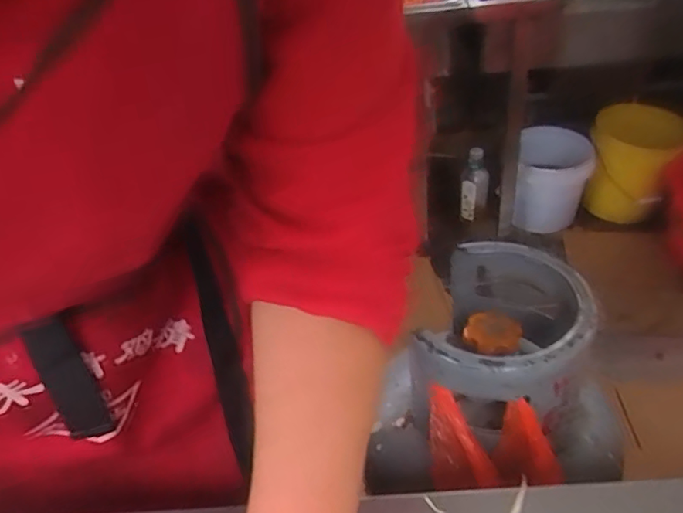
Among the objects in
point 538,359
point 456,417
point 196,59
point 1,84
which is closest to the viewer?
point 1,84

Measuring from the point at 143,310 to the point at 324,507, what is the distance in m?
0.191

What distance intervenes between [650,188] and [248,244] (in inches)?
62.23

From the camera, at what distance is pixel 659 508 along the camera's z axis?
1.252 feet

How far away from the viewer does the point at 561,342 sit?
47.9cm

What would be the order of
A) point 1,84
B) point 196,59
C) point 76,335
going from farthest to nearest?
point 76,335
point 196,59
point 1,84

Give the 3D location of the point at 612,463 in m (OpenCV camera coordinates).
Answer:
(0.294, 0.225, 0.597)

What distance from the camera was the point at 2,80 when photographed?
16.5 centimetres

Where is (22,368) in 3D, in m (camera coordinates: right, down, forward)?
(-0.210, 0.074, 0.371)

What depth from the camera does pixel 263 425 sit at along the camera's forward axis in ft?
1.060

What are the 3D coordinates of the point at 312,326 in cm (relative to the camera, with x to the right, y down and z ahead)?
(-1.6, 4.0, 31.7)

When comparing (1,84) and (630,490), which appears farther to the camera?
(630,490)

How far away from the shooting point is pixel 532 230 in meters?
1.690

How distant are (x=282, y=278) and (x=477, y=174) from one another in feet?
4.892

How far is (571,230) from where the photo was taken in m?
1.606

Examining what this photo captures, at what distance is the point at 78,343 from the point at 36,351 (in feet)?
0.081

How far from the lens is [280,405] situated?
12.62 inches

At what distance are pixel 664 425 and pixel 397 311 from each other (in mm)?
1278

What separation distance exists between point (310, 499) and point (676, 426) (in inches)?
50.24

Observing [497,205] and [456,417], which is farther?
[497,205]

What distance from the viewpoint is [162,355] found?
0.464m

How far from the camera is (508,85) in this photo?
1465mm

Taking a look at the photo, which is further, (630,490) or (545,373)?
(545,373)
